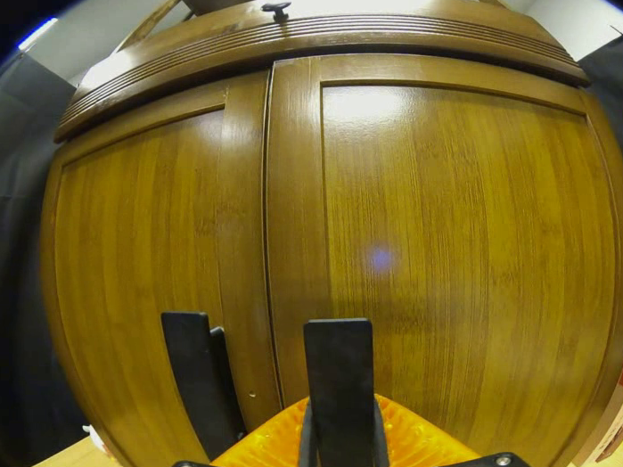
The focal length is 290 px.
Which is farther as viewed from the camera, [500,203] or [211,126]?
[211,126]

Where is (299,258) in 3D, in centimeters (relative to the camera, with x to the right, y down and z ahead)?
(-0.7, 1.6, 15.5)

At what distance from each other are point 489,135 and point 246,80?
17.0cm

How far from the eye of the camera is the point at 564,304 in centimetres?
13.0

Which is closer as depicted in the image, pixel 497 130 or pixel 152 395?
pixel 497 130

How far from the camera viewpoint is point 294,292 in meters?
0.154

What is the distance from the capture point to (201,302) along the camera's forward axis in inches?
6.81

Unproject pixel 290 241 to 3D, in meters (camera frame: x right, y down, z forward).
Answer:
(-0.012, 0.005, 0.156)

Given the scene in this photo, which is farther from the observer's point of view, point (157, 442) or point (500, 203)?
point (157, 442)

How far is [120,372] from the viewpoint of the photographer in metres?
0.192

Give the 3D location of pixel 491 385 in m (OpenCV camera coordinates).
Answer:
(0.115, 0.109, 0.131)

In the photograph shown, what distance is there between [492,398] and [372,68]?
263 millimetres

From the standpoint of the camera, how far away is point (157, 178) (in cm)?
19.3

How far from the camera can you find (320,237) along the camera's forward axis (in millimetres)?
153

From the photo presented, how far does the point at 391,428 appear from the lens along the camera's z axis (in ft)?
0.287

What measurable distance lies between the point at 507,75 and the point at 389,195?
5.75 inches

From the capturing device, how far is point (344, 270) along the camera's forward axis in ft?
0.499

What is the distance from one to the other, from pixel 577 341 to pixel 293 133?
0.255 m

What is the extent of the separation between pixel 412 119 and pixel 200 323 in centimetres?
18.5

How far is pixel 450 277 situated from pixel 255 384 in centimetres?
14.2

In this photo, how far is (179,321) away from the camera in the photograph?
14.8 centimetres
